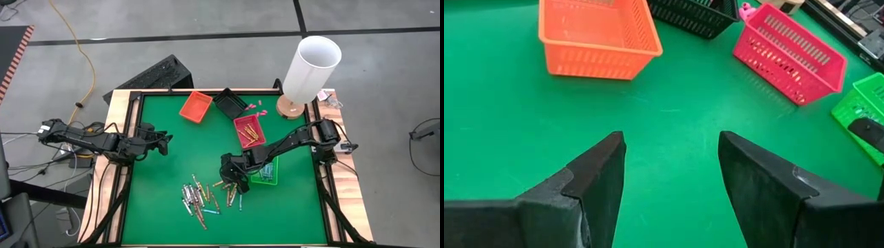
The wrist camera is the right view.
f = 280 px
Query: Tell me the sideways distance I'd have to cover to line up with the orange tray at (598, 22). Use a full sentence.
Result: Seen from the wrist camera, the orange tray at (598, 22) is offset from the fingertips by 7.2 centimetres left.
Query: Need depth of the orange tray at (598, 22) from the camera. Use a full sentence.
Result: Looking through the camera, the orange tray at (598, 22) is about 35.3 centimetres away.
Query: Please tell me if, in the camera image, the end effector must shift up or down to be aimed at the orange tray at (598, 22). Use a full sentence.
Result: To line up on the orange tray at (598, 22), the camera view shows the gripper should go up.
